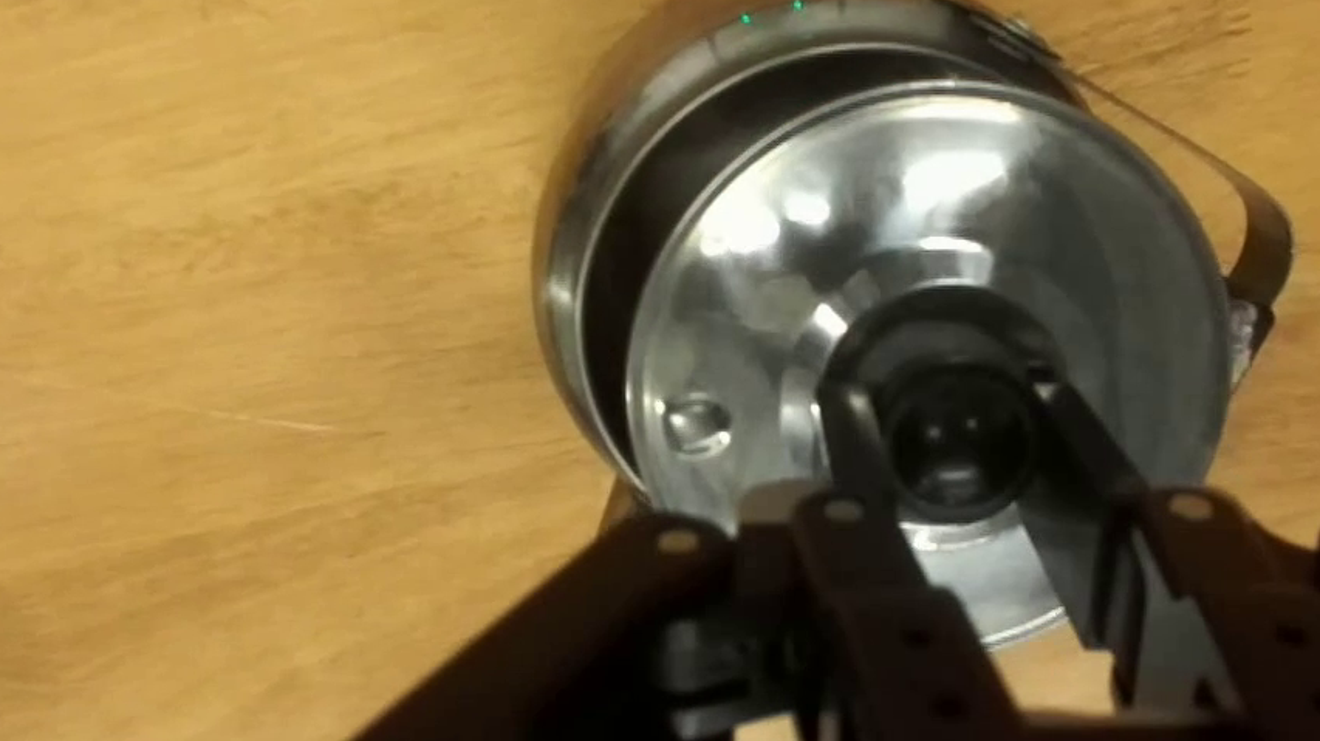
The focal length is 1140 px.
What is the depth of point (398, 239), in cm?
25.6
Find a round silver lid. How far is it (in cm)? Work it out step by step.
Location: (946, 183)
Opposite edges: (635, 321), (1216, 267)
Span in pixels = sqrt((1216 - 635)^2 + (321 - 267)^2) = 584 px
Real span ≈ 9.2 cm
Distance from the camera = focal length * real span / span in pixels = 1140 * 9.2 / 584 = 18.0 cm
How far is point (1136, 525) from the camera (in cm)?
13.2
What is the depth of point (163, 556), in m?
0.282
